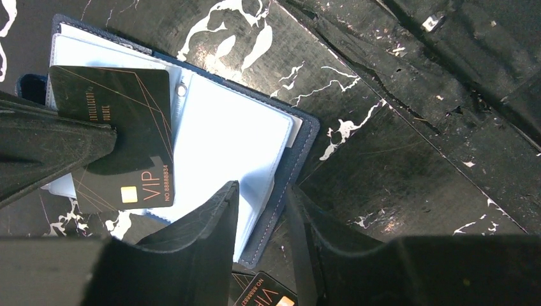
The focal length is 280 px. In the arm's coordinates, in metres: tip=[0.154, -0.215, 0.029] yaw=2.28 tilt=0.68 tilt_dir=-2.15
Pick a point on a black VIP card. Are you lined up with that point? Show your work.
Black VIP card: pixel (134, 127)
Going straight down, the gripper lands at: (263, 184)
Error right in the picture ≈ -0.070 m
Error up in the picture ≈ 0.031 m
Picture right, in the arm's axes = (cos(yaw), sin(yaw)) = (cos(2.28), sin(2.28)) = (-0.651, 0.759)
Picture up, in the arm's axes = (-sin(yaw), cos(yaw)) = (-0.759, -0.651)
Move = error right × picture right + error up × picture up = -0.070 × (-0.651, 0.759) + 0.031 × (-0.759, -0.651) = (0.022, -0.073) m
Goal = tip + move = (0.154, -0.215) + (0.022, -0.073) = (0.176, -0.288) m
Length of the move = √(0.022² + (-0.073)²) = 0.076 m
Lined up (within 0.02 m)? 0.076 ≥ 0.02, so no
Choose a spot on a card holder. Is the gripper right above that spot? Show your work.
Card holder: pixel (230, 134)
Going straight down, the gripper lands at: (263, 184)
Error right in the picture ≈ -0.018 m
Error up in the picture ≈ 0.028 m
Picture right, in the arm's axes = (cos(yaw), sin(yaw)) = (cos(2.28), sin(2.28)) = (-0.651, 0.759)
Picture up, in the arm's axes = (-sin(yaw), cos(yaw)) = (-0.759, -0.651)
Move = error right × picture right + error up × picture up = -0.018 × (-0.651, 0.759) + 0.028 × (-0.759, -0.651) = (-0.010, -0.032) m
Goal = tip + move = (0.154, -0.215) + (-0.010, -0.032) = (0.144, -0.247) m
Length of the move = √((-0.010)² + (-0.032)²) = 0.034 m
Lined up (within 0.02 m)? 0.034 ≥ 0.02, so no
